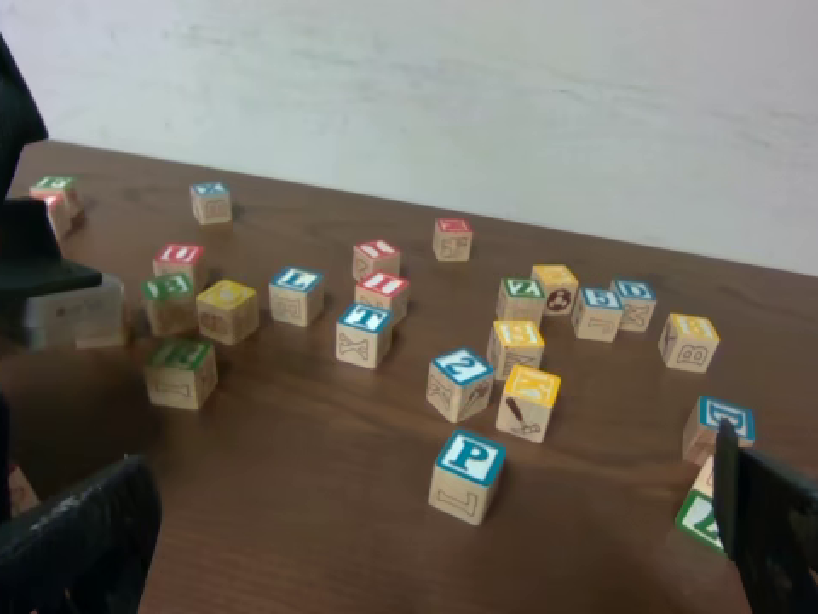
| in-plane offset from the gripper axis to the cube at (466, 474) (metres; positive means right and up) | (0.015, -0.116) |
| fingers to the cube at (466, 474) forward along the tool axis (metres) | 0.139 |
